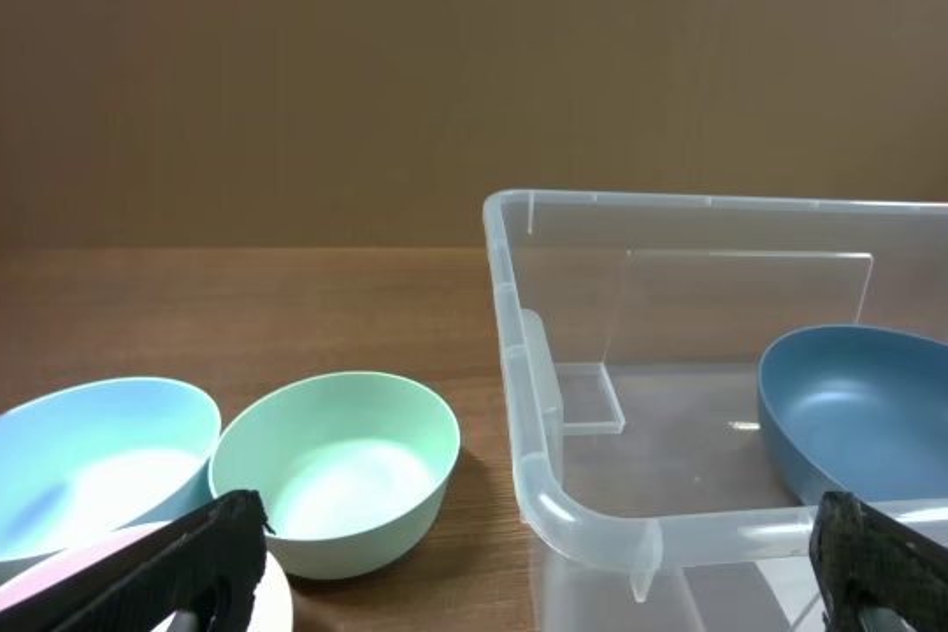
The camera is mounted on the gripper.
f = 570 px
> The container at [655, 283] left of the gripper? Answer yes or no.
no
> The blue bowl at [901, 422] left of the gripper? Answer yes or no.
no
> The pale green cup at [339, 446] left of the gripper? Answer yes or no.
yes
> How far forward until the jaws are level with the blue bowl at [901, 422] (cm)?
22.8 centimetres
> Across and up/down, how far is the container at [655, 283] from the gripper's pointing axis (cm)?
right 8.0 centimetres / down 8.3 centimetres
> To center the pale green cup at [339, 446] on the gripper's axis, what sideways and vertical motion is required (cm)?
left 12.1 centimetres / down 14.6 centimetres
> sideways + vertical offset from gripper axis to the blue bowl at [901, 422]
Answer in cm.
right 23.2 centimetres / down 14.9 centimetres
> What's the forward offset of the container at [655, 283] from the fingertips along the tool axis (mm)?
300 millimetres
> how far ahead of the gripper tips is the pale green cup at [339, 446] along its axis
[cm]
20.0 centimetres
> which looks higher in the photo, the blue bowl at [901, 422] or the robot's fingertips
the blue bowl at [901, 422]
